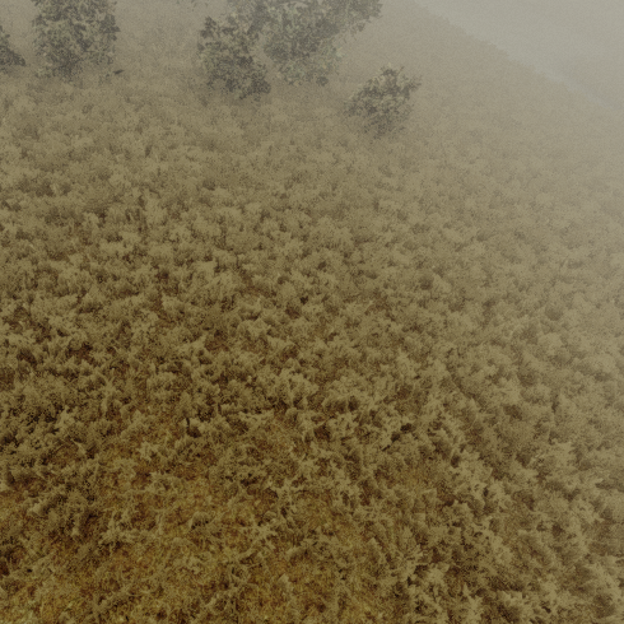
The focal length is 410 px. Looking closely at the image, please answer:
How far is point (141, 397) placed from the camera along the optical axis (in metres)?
7.05

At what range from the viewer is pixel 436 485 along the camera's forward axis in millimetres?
7398

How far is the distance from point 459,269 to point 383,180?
4075mm

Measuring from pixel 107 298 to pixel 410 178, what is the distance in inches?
404

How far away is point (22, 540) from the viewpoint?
17.1 ft

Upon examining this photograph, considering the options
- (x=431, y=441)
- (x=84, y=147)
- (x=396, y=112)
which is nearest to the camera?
(x=431, y=441)

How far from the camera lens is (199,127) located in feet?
43.1

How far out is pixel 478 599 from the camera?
5.95 metres

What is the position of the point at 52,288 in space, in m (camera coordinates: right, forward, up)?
(-5.38, 8.04, 0.50)

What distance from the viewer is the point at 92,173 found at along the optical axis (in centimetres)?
1035

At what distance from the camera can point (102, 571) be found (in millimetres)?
5330

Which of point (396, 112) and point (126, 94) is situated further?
point (396, 112)

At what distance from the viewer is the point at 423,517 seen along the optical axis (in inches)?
263

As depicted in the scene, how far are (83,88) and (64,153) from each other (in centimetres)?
511

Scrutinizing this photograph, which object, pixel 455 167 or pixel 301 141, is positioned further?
pixel 455 167

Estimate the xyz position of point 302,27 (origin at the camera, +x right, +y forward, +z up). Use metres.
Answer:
(-0.39, 14.90, 10.78)

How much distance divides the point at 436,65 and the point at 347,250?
19.6 metres

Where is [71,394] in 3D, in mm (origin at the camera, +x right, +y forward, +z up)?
(-3903, 6394, -1319)

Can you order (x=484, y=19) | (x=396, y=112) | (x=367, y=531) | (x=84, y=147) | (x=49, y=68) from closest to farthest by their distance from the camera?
(x=367, y=531), (x=84, y=147), (x=49, y=68), (x=396, y=112), (x=484, y=19)

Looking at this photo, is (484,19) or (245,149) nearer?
(245,149)

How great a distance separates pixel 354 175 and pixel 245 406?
28.9 feet

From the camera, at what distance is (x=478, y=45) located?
96.3ft
